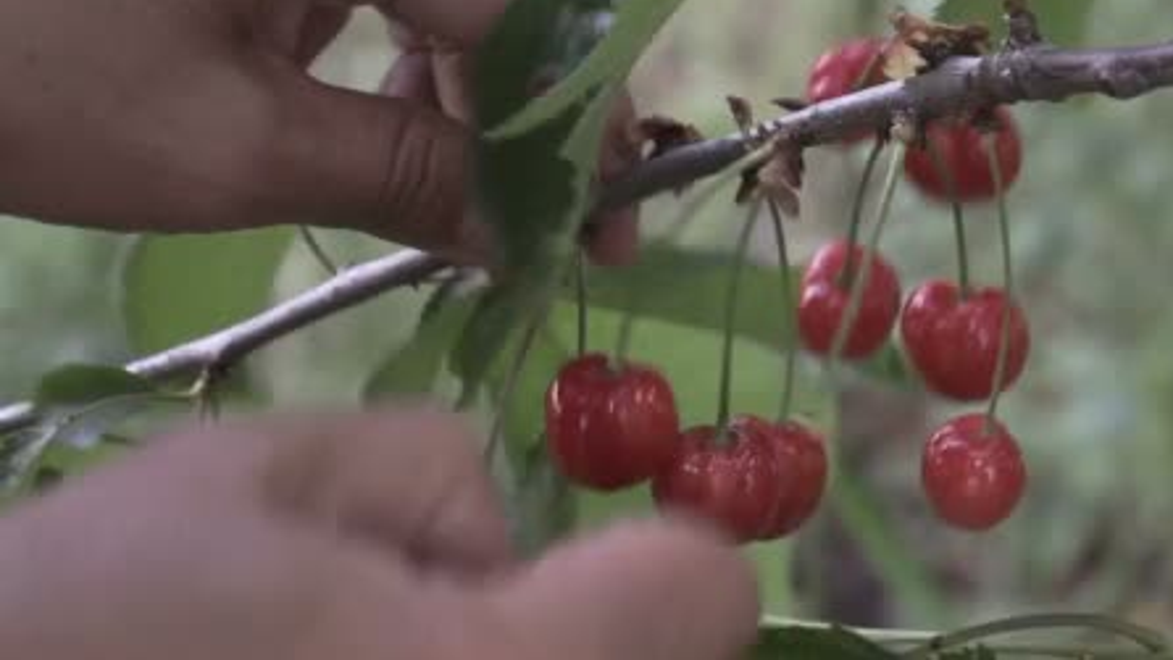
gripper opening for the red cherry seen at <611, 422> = 23 millimeters
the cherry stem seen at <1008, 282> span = 48 millimeters
